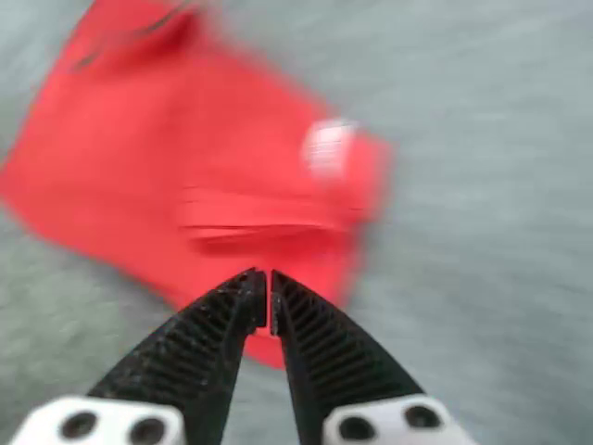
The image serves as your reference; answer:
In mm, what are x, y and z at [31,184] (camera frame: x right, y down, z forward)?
(-134, -17, 218)

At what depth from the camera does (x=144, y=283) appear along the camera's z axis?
229 millimetres

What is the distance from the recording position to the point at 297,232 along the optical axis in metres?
0.214

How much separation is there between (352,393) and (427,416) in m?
0.014

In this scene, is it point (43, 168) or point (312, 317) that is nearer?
point (312, 317)

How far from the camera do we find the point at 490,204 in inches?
9.05

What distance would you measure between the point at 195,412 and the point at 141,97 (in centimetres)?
18.1

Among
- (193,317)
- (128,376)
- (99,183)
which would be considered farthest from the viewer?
(99,183)

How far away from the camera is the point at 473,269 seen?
9.17 inches

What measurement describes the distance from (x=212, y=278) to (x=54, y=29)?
0.504 ft

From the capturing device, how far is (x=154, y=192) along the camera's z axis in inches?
8.39

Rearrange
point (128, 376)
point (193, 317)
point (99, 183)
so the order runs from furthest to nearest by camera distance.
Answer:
point (99, 183) > point (193, 317) > point (128, 376)

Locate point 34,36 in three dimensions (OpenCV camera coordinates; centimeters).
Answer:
(-13.4, -9.4, 21.9)

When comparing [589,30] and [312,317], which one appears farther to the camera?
[589,30]

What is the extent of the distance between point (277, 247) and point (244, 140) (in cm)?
5.9

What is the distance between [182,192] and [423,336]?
0.154 metres

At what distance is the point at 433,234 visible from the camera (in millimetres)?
231

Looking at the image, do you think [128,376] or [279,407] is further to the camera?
[279,407]

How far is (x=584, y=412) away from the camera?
0.793 ft

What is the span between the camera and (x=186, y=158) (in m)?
0.218

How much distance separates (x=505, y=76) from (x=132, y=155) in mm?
200

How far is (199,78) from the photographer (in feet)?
0.720

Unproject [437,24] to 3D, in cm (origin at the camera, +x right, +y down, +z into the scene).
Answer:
(7.7, -10.1, 22.2)
